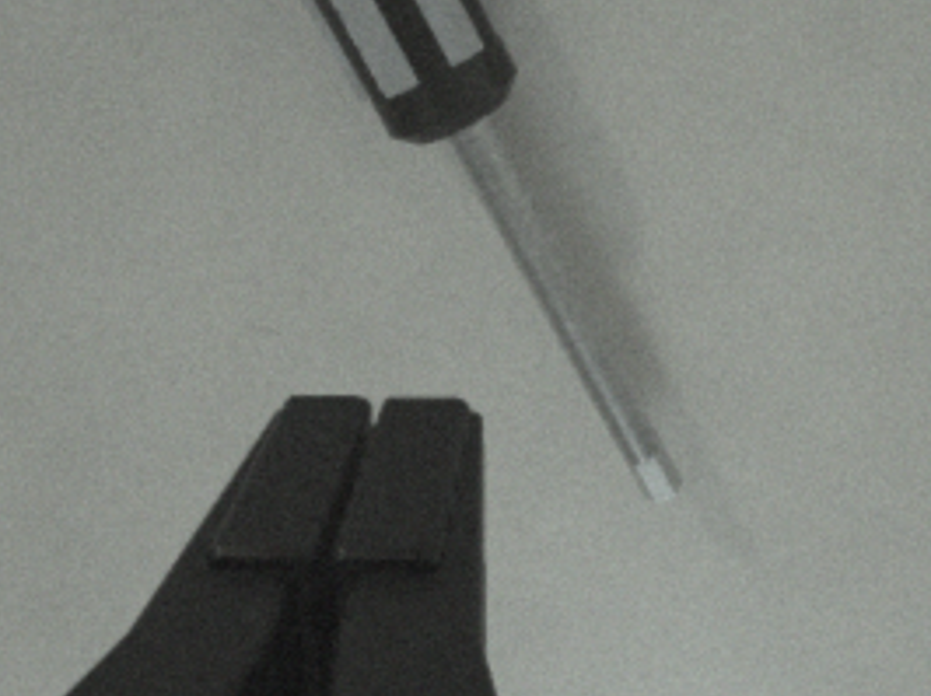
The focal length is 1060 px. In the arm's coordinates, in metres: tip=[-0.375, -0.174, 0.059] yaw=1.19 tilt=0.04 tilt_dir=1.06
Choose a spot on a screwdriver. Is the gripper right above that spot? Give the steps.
Screwdriver: at (414, 29)
Going straight down, the gripper lands at: (462, 165)
Gap right in the image ≈ -0.005 m
Gap up in the image ≈ 0.028 m
Image right, in the arm's axes = (cos(yaw), sin(yaw)) = (cos(1.19), sin(1.19)) = (0.372, 0.928)
Image up, in the arm's axes = (-sin(yaw), cos(yaw)) = (-0.928, 0.372)
Move = gap right · image right + gap up · image up = -0.005 · (0.372, 0.928) + 0.028 · (-0.928, 0.372) = (-0.028, 0.006) m
Goal = tip + move = (-0.375, -0.174) + (-0.028, 0.006) = (-0.403, -0.168) m
Length of the move = √((-0.028)² + 0.006²) = 0.029 m
Lined up (within 0.02 m)? 0.029 ≥ 0.02, so no
